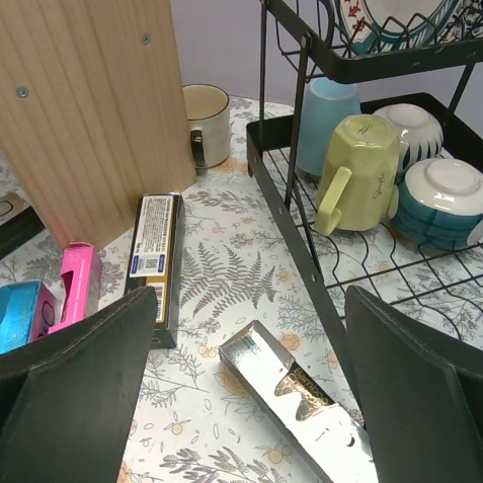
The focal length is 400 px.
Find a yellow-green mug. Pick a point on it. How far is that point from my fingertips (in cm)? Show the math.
Where the fingertips would meet: at (248, 295), depth ≈ 14.9 cm
Yellow-green mug: at (354, 193), depth ≈ 41.7 cm
Ahead = object depth − fingertip depth = 41.7 − 14.9 = 26.8 cm
Right of the fingertips ≈ 10.9 cm
Down from the fingertips ≈ -7.2 cm
Straight-line distance = √(ahead² + right² + down²) = √(26.8² + 10.9² + (-7.2)²) = 29.8 cm
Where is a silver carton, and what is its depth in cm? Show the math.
Location: (331, 441)
Edge pixels: (282, 428), (324, 392)
Size in the image = √((324 − 282)² + (428 − 392)²) = 55 px
Real size ≈ 4.6 cm
Depth = focal length × real size ÷ size in the image = 400 × 4.6 ÷ 55 = 33.5 cm
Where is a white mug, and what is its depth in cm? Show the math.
Location: (206, 100)
Edge pixels: (204, 85), (216, 165)
Size in the image = √((216 − 204)² + (165 − 85)²) = 81 px
Real size ≈ 11.0 cm
Depth = focal length × real size ÷ size in the image = 400 × 11.0 ÷ 81 = 54.3 cm
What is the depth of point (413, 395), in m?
0.087
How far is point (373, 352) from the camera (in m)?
0.115
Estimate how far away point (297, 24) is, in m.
0.308
